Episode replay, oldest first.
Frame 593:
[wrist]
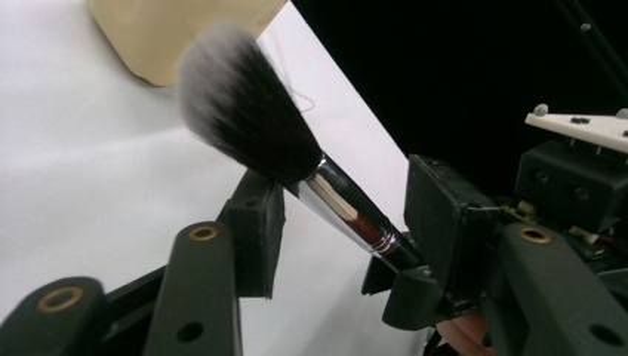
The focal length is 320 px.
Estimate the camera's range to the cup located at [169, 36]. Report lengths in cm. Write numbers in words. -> Eighteen centimetres
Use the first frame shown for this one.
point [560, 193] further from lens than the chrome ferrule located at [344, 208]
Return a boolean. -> True
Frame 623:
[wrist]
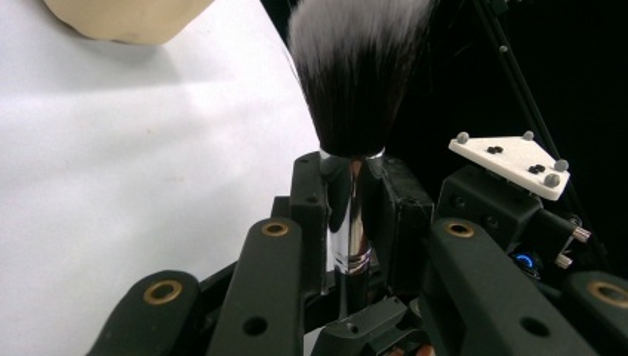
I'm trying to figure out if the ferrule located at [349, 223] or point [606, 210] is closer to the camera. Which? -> The ferrule located at [349, 223]
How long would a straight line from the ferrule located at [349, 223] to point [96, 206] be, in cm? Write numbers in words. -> Thirteen centimetres
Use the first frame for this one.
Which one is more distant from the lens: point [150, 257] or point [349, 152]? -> Point [349, 152]
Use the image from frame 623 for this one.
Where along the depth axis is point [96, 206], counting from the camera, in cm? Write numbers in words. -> Sixteen centimetres
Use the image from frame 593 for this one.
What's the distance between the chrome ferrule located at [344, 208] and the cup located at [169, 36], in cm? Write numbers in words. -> Sixteen centimetres
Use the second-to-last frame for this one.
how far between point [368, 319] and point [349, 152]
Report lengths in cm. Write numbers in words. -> Eighteen centimetres
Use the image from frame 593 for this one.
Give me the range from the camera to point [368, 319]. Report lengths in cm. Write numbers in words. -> Twenty-five centimetres
